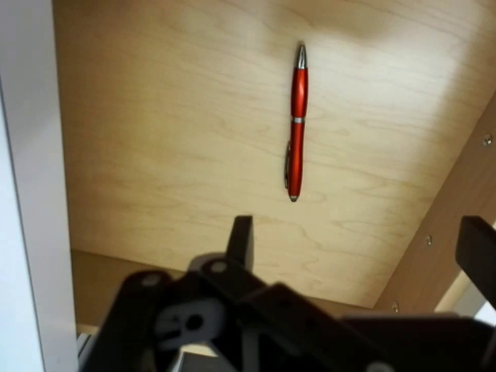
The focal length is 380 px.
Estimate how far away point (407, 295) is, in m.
0.37
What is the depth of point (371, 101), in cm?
30.5
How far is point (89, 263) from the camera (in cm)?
39.0
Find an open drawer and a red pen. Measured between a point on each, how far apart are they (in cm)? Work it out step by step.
Open drawer: pixel (171, 128), depth ≈ 32.3 cm
Red pen: pixel (297, 124), depth ≈ 30.8 cm
Offset across the image ≈ 10.7 cm
Depth offset = 32.3 − 30.8 = 1.5 cm
Distance = √(offset across the image² + depth offset²) = √(10.7² + 1.5²) = 10.8 cm
